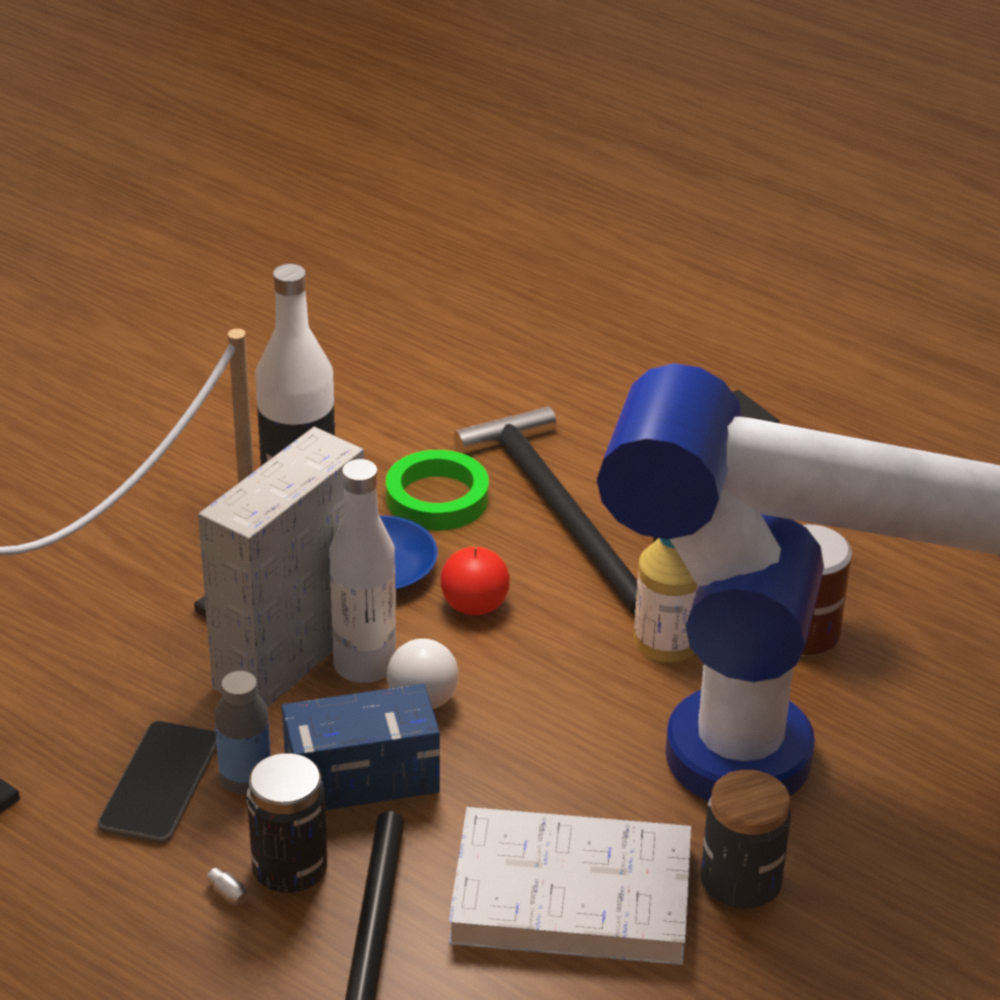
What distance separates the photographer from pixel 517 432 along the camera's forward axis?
249.3cm

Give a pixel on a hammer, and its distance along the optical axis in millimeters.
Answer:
[551, 490], 2417 millimeters

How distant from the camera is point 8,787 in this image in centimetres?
207.8

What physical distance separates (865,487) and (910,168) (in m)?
1.125

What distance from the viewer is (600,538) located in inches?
92.64

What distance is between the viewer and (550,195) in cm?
293.2

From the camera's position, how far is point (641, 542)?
238.9 cm

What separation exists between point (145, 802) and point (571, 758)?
0.387m

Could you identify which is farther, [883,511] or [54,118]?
[54,118]

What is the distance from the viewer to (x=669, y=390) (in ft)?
6.352

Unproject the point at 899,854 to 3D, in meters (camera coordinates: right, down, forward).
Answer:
(0.351, 0.311, 2.051)

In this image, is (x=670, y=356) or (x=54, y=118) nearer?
(x=670, y=356)

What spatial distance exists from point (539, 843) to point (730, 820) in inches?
7.02

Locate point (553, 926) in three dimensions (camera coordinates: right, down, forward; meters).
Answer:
(0.044, 0.354, 1.943)

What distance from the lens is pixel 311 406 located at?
2.280 metres

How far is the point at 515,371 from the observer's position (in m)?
2.627

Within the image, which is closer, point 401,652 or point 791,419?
point 401,652

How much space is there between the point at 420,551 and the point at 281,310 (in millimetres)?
292

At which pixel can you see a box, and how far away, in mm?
[368,744], 2045 mm
